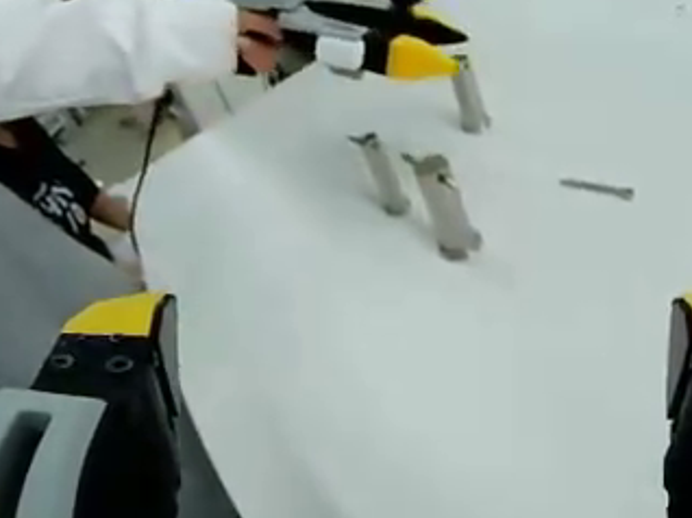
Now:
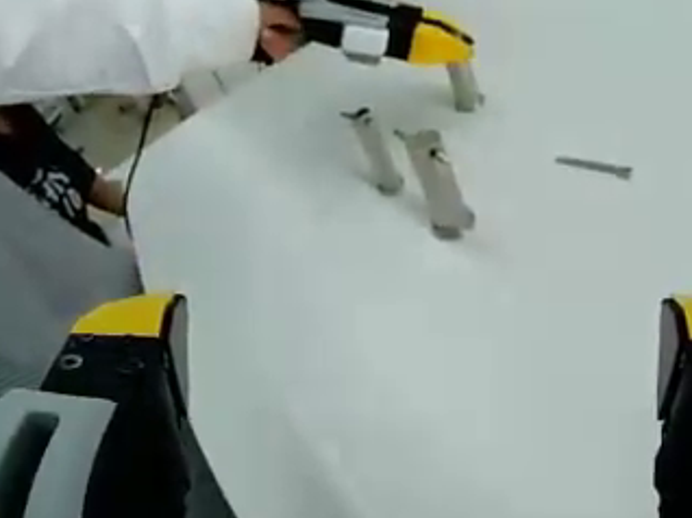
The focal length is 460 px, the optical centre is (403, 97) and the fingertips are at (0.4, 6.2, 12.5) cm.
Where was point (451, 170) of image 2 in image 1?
[459, 195]
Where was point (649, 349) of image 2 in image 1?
[658, 351]
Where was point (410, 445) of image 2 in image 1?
[413, 461]
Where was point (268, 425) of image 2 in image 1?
[272, 441]
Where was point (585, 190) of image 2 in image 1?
[589, 211]
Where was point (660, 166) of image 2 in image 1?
[662, 185]
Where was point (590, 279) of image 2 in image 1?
[594, 298]
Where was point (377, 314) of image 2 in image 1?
[383, 334]
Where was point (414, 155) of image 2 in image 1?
[422, 179]
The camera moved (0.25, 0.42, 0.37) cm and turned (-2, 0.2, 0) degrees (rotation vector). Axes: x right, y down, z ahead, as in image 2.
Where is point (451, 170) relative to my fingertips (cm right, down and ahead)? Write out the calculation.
In image 1: (459, 195)
Lens distortion: small
Without the rotation = (459, 195) rotated by (2, -0.2, 0) degrees = (457, 178)
Parallax in y = 178 − 170 = 8 px, too small to triangulate
Depth by eye ≈ 24.5 cm
Right of the camera = (x − centre x) × depth / focal length = (451 − 403) × 24.5 / 460 = 2.6 cm
Down from the camera = (y − centre y) × depth / focal length = (170 − 97) × 24.5 / 460 = 3.9 cm
From the fingertips = (right, down, depth) − fingertips = (2.6, 3.9, 24.5) − (0.4, 6.2, 12.5) = (2.2, -2.3, 12.0) cm
Would closing now pinch that exact spot? no
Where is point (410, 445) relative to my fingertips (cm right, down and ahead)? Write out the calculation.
In image 1: (413, 461)
Lens distortion: too large to triangulate
Depth by eye ≈ 15.5 cm
Right of the camera ≈ 0.3 cm
Down from the camera ≈ 14.8 cm
From the fingertips = (right, down, depth) − fingertips = (0.3, 14.8, 15.5) − (0.4, 6.2, 12.5) = (-0.1, 8.6, 3.0) cm
Would closing now pinch that exact spot? no
